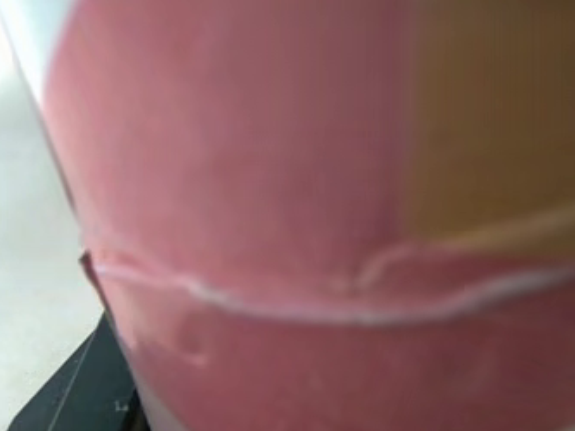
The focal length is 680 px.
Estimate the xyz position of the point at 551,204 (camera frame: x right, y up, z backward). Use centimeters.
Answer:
(2.0, 0.1, -5.0)

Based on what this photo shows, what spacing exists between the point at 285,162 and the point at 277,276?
1.0 cm

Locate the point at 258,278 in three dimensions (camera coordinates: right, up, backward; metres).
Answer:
(-0.002, -0.005, -0.059)

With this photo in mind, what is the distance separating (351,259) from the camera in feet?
0.182

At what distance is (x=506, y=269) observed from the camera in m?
0.052

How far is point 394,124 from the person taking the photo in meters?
0.050

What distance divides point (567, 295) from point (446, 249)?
0.010 meters

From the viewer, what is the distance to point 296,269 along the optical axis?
0.058 meters

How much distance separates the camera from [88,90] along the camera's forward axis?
0.061 m

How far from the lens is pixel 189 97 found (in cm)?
5.5

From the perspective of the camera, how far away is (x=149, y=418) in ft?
0.231

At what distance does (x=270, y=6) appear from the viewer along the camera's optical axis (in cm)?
5.0

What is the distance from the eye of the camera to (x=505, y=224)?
2.03 inches

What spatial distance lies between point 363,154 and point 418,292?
0.040ft

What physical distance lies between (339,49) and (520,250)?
21 millimetres

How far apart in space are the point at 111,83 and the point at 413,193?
0.027 m

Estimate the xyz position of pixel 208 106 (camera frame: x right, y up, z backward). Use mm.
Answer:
(-6, 9, -55)
